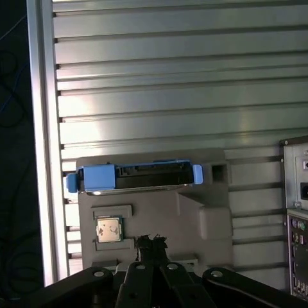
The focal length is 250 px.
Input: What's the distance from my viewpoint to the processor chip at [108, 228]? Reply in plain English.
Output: Looks like 13.7 inches.
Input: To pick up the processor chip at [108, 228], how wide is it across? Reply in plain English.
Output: I'd say 1.4 inches.
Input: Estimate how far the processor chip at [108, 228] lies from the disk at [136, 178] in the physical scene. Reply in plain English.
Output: Approximately 6.2 inches.
